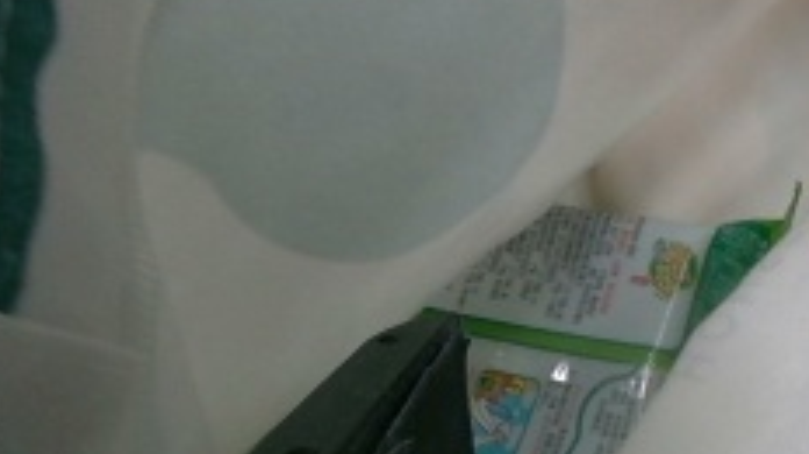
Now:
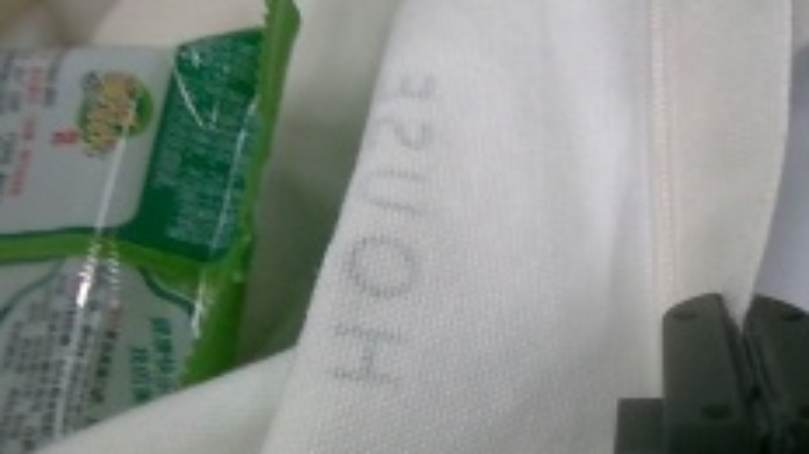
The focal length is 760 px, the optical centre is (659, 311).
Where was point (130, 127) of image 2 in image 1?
[683, 281]
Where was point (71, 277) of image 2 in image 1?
[639, 378]
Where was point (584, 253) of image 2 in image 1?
out of view
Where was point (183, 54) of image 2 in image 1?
[717, 234]
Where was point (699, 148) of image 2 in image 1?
out of view
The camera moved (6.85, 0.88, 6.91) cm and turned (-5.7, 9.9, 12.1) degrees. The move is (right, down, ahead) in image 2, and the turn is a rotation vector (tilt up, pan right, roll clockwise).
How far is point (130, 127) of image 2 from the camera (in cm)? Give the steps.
Match in image 1: (683, 281)
Lens distortion: small
With the camera's turn undone = (683, 281) rotated by (5.7, -9.9, -12.1) degrees = (536, 214)
Parallax in x = 536 - 130 = 406 px
Pixels from centre = 536 - 659 = -123 px
Depth = (focal length * move right - pixels from centre * move ahead) / parallax = (760 * 6.85 - (-123) * 6.91) / 406 = (5206 - (-849.93)) / 406 = 6055.93 / 406 = 14.9 cm
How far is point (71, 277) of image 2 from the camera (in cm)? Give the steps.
Match in image 1: (639, 378)
Lens distortion: small
With the camera's turn undone = (639, 378) rotated by (5.7, -9.9, -12.1) degrees = (514, 320)
Parallax in x = 514 - 71 = 443 px
Pixels from centre = 514 - 659 = -145 px
Depth = (focal length * move right - pixels from centre * move ahead) / parallax = (760 * 6.85 - (-145) * 6.91) / 443 = (5206 - (-1001.95)) / 443 = 6207.95 / 443 = 14.0 cm
